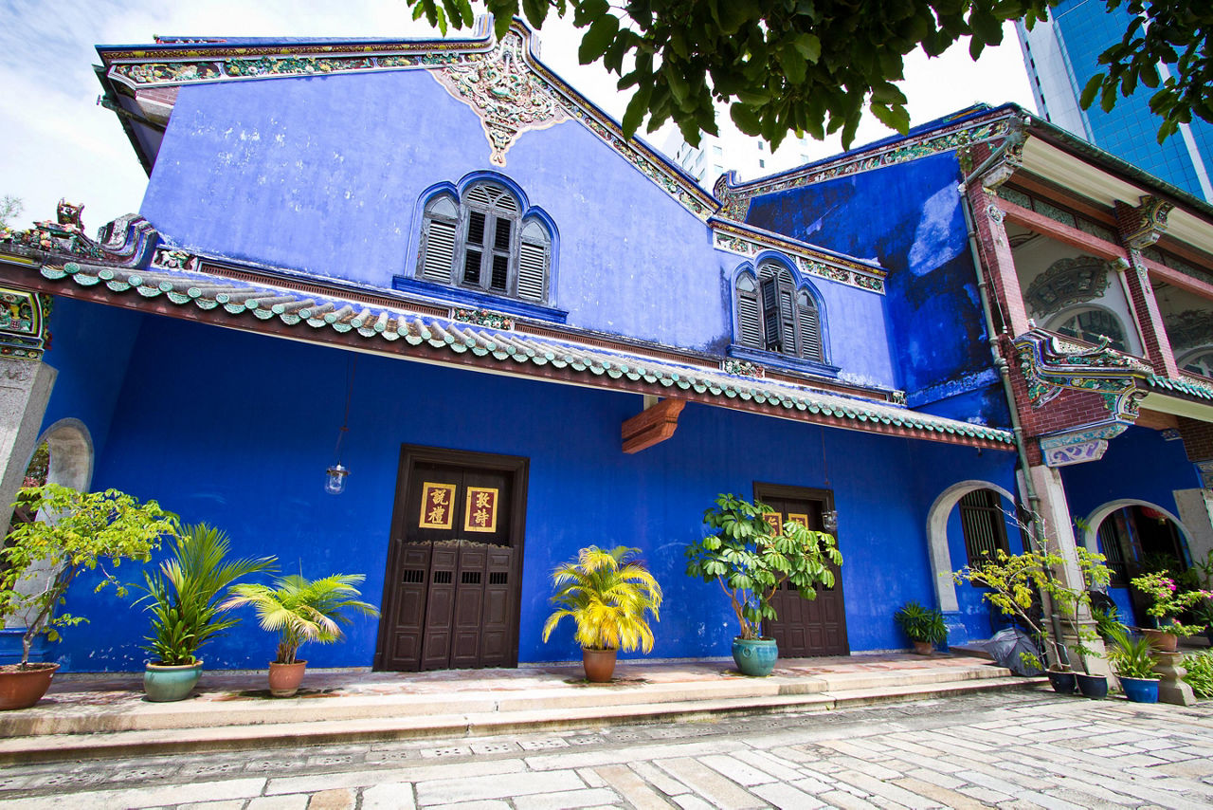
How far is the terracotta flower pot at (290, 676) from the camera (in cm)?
474.6
